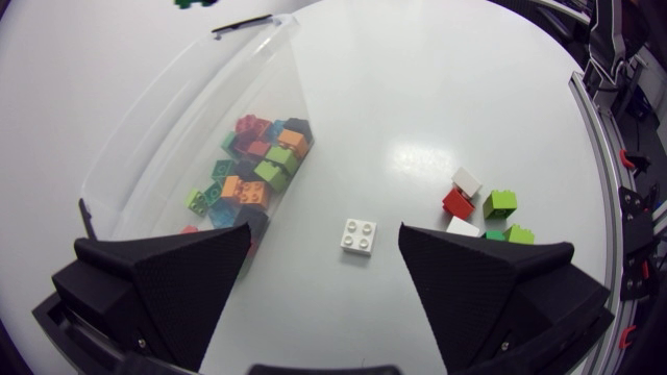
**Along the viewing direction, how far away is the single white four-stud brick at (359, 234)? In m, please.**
I'd say 0.233m.

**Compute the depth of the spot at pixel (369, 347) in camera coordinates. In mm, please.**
Its depth is about 182mm.

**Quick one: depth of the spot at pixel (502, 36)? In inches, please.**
Maybe 15.1in.

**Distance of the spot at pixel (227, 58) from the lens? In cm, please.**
28.7cm.

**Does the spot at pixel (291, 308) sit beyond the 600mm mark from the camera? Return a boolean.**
False

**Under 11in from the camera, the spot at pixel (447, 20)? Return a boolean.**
False

